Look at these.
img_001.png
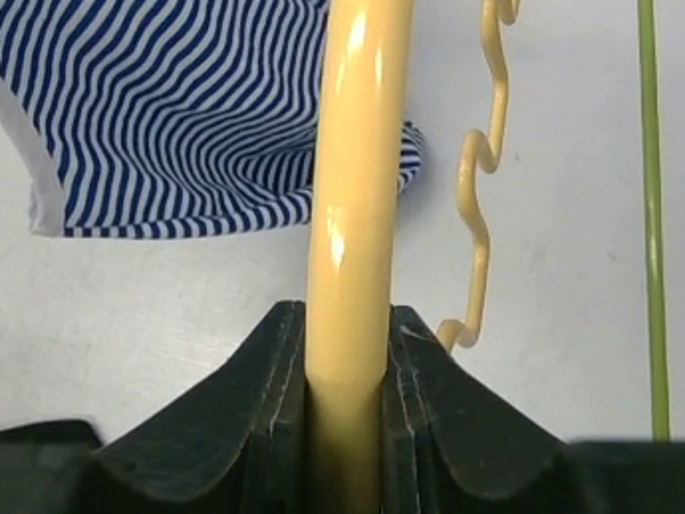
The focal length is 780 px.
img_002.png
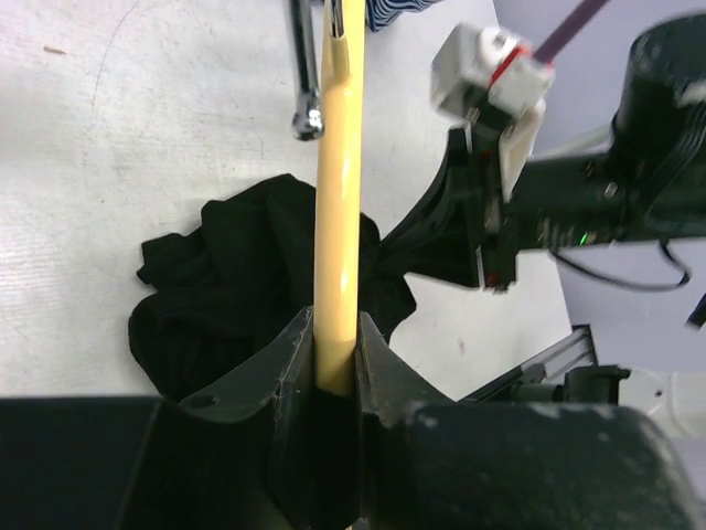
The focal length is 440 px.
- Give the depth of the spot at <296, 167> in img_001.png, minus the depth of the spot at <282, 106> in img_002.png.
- 0.158 m
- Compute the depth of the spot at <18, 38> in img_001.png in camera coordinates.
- about 0.346 m
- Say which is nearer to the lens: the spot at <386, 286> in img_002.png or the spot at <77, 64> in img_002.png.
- the spot at <77, 64> in img_002.png
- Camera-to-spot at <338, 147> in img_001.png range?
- about 0.100 m
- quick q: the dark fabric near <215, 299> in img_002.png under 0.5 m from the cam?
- yes
